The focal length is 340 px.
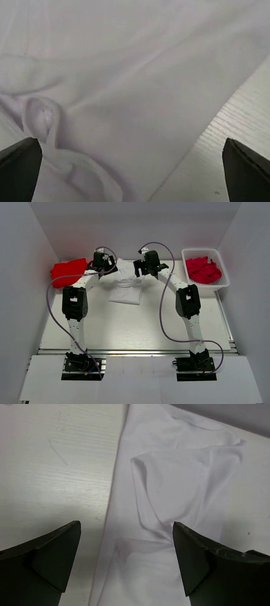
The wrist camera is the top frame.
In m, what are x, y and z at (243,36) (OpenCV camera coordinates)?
(0.079, -0.047, 0.246)

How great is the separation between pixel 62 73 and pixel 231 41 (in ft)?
0.416

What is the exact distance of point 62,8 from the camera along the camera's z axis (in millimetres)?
260

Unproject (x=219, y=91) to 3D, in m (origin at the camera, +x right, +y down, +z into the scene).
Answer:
(0.061, -0.007, 0.244)

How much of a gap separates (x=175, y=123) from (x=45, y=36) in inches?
4.60

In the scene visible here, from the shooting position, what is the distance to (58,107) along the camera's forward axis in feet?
0.833

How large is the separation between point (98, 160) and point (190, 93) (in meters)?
0.082

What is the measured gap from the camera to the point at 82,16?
0.258 meters

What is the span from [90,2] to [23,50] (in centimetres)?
6.3

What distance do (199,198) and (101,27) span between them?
14.3cm

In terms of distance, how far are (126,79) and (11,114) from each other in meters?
0.091

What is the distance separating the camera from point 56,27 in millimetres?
259

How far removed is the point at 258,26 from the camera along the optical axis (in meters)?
0.245

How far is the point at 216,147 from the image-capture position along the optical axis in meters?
0.241

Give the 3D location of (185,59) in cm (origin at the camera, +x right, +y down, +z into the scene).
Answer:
(3.7, -3.0, 24.8)

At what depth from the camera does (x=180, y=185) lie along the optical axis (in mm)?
241

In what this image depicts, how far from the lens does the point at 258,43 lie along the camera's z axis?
24.4 cm

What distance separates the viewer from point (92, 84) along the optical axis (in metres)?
0.253
